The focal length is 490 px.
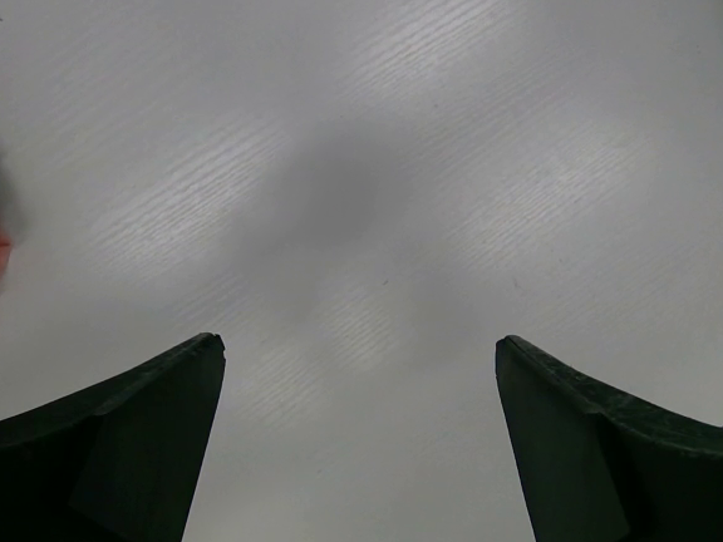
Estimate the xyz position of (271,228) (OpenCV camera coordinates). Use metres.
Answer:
(-0.049, -0.023, 0.273)

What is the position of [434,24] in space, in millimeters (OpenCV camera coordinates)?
(40, -133, 267)

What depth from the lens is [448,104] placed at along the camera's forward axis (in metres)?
0.28

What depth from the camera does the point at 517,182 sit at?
28.8 cm

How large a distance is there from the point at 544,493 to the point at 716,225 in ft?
0.96

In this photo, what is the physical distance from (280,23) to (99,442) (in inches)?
9.12

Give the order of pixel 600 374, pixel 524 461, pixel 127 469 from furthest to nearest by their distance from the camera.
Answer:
pixel 600 374, pixel 524 461, pixel 127 469

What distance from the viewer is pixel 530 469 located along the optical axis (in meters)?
0.12

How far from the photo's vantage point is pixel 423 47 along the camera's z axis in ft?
0.88

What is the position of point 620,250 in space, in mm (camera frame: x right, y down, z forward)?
(165, -13, 306)

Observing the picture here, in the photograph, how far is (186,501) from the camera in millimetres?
122

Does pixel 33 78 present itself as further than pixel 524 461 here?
Yes

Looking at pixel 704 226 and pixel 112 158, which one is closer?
pixel 112 158

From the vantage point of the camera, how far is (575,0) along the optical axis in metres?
0.28

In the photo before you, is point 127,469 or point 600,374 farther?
point 600,374

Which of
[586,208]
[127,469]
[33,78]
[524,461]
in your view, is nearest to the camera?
[127,469]

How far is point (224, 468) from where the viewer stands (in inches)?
11.54

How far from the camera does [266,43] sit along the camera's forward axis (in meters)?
0.26

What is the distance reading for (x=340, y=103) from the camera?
0.875 ft

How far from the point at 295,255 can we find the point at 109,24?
0.14 metres

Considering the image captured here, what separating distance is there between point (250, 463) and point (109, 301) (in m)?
0.12

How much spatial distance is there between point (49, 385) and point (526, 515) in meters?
0.31

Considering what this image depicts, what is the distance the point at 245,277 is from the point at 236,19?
133mm
